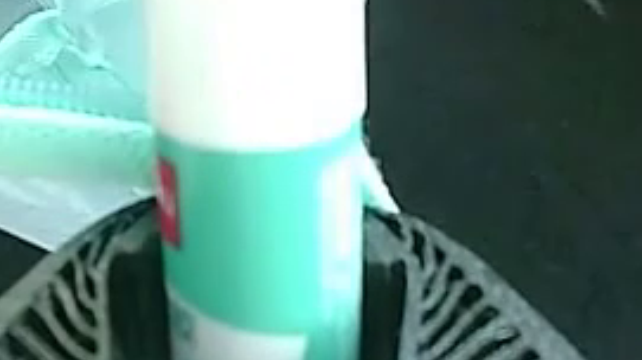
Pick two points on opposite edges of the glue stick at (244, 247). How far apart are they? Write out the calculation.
Actual size ≈ 2.1 cm
Opposite edges: (163, 249), (360, 246)
Size in pixels = sqrt((360 - 163)^2 + (249 - 246)^2) = 197 px
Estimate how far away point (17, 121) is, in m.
0.13
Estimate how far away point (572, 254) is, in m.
0.31
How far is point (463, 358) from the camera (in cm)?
9.9
